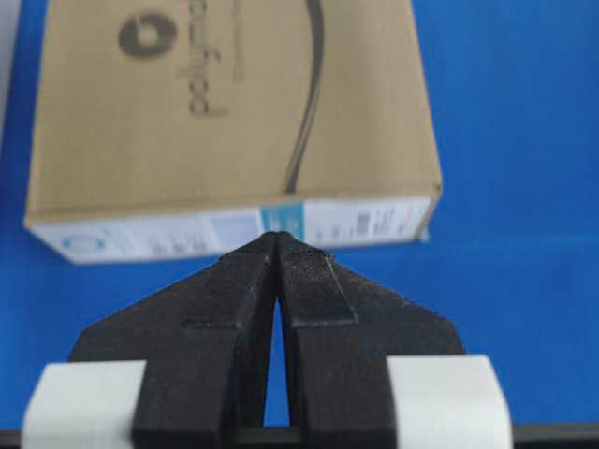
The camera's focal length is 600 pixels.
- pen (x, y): Pen not found
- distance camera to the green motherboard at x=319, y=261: Not in this picture
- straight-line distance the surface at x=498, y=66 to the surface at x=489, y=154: 6cm
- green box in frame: No
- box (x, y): x=235, y=104
